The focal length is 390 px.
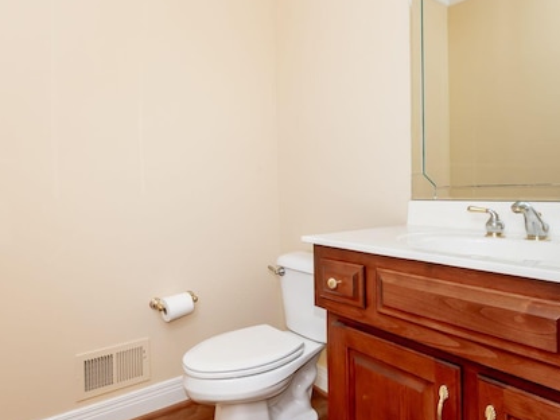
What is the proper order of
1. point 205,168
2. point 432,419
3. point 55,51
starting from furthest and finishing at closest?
point 205,168 → point 55,51 → point 432,419

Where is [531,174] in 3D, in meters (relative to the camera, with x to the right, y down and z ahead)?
(0.79, -0.11, 1.24)

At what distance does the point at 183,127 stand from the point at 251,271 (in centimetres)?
82

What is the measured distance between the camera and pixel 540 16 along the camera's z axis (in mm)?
1217

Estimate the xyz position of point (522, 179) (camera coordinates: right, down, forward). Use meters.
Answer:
(0.78, -0.10, 1.25)

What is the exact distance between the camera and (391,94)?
1.55 meters

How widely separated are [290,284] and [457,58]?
1116 millimetres

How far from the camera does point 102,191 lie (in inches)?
65.0

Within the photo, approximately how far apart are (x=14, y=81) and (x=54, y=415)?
1.31 m

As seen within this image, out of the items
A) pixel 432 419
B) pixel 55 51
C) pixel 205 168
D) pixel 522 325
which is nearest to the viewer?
pixel 522 325

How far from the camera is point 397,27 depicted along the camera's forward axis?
150cm

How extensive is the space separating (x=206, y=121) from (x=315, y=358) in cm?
120

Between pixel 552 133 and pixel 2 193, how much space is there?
74.7 inches

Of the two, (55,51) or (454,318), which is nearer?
(454,318)

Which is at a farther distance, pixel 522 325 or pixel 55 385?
pixel 55 385

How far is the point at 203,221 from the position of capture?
192 cm

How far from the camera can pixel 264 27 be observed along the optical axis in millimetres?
2082

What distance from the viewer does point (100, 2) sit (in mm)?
1603

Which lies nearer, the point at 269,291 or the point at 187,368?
the point at 187,368

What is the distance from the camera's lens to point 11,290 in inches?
58.4

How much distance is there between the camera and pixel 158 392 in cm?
180

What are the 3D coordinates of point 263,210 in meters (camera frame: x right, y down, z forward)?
(-0.09, 0.00, 2.12)

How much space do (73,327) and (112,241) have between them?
373mm
